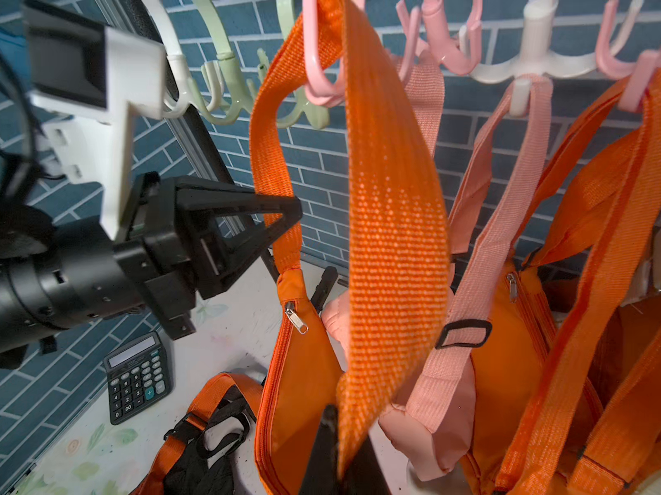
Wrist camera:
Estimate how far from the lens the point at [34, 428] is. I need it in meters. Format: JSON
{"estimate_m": 0.562}
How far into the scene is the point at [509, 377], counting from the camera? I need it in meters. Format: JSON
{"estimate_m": 0.358}
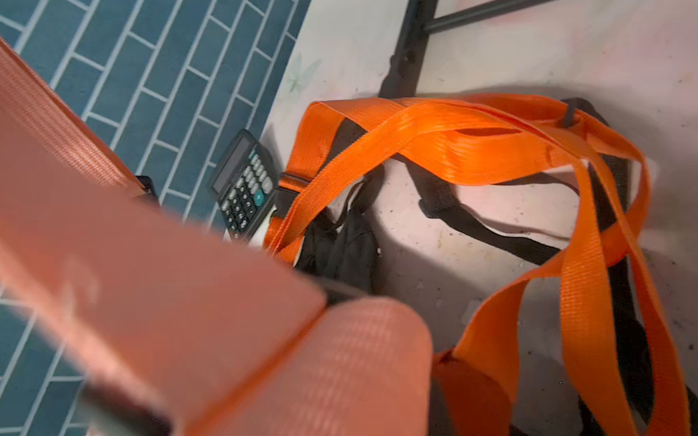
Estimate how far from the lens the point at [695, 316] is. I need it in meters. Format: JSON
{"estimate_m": 0.146}
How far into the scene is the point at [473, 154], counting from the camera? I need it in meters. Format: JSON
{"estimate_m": 0.235}
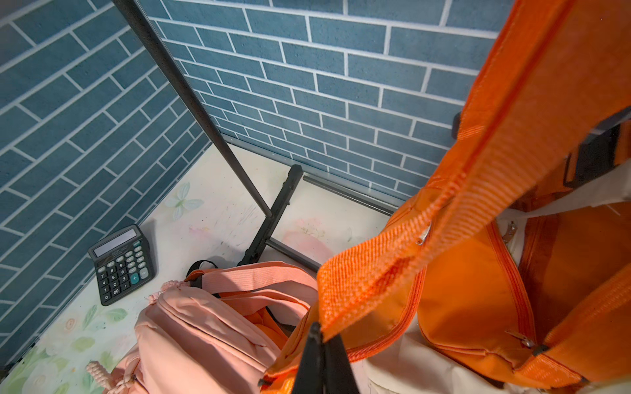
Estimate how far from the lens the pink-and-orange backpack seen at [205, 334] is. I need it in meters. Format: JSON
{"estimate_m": 0.327}
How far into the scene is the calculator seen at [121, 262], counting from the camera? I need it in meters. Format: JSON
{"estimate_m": 0.522}
